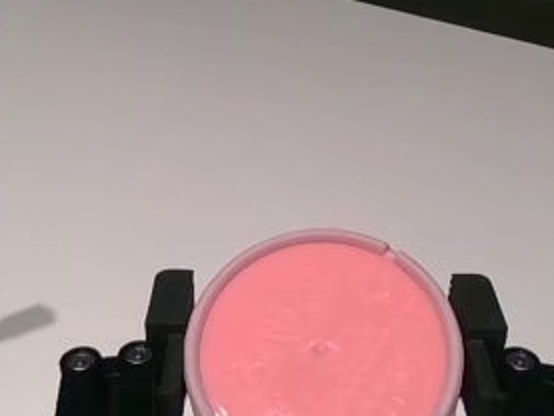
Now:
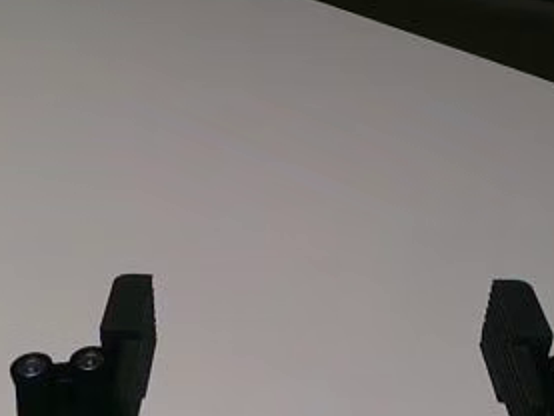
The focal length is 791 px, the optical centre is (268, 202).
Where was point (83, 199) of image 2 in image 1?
[138, 197]
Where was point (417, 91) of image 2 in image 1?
[451, 74]
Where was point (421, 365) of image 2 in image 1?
hidden
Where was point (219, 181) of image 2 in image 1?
[265, 172]
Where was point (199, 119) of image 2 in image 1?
[242, 116]
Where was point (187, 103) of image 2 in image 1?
[230, 102]
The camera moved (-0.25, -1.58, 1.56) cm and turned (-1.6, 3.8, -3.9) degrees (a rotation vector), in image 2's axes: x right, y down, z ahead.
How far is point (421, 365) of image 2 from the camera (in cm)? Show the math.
Same point in image 1: hidden, so can't triangulate
Depth by eye ≈ 29.6 cm
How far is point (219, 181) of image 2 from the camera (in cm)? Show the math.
Same point in image 1: (265, 172)
Lens distortion: small
Corrected for the turn = (265, 172) rotated by (1.6, -3.8, 3.9) degrees = (215, 148)
Disparity in y = 148 - 181 = -33 px
Pixels from centre = 148 - 202 = -54 px
Depth = (focal length * move down - pixels from centre * move ahead) / disparity = (791 * (-1.58) - (-54) * 1.56) / (-33) = (-1249.78 - (-84.24)) / (-33) = -1165.54 / (-33) = 35.3 cm
